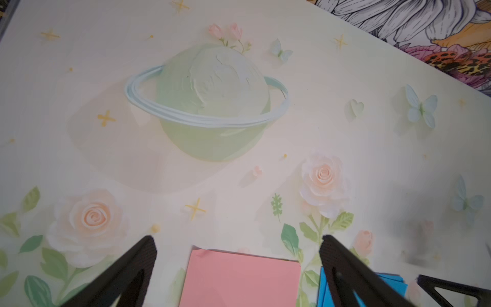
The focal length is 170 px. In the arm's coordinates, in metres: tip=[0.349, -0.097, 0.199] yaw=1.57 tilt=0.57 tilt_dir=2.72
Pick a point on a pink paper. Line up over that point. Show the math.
Pink paper: pixel (229, 279)
Where the gripper would land: (210, 188)
Gap right in the image: about 0.028 m
Gap up in the image: about -0.131 m
Image right, in the arm's axes = (cos(yaw), sin(yaw)) = (cos(1.57), sin(1.57)) = (0.001, 1.000)
Image up, in the arm's axes = (-sin(yaw), cos(yaw)) = (-1.000, 0.001)
Move = gap right * image right + gap up * image up = 0.028 * (0.001, 1.000) + (-0.131) * (-1.000, 0.001) = (0.131, 0.028) m
Target = tip + move = (0.349, -0.097) + (0.131, 0.028) = (0.480, -0.069) m
Length of the move = sqrt(0.131^2 + 0.028^2) = 0.134 m
Already lined up (within 0.02 m)? 0.134 >= 0.02, so no
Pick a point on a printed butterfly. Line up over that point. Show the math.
Printed butterfly: pixel (282, 53)
Where the gripper would land: (210, 188)
Gap right in the image: about 0.129 m
Gap up in the image: about 0.224 m
Image right, in the arm's axes = (cos(yaw), sin(yaw)) = (cos(1.57), sin(1.57)) = (0.001, 1.000)
Image up, in the arm's axes = (-sin(yaw), cos(yaw)) = (-1.000, 0.001)
Move = gap right * image right + gap up * image up = 0.129 * (0.001, 1.000) + 0.224 * (-1.000, 0.001) = (-0.224, 0.129) m
Target = tip + move = (0.349, -0.097) + (-0.224, 0.129) = (0.125, 0.032) m
Length of the move = sqrt((-0.224)^2 + 0.129^2) = 0.258 m
Already lined up (within 0.02 m)? 0.258 >= 0.02, so no
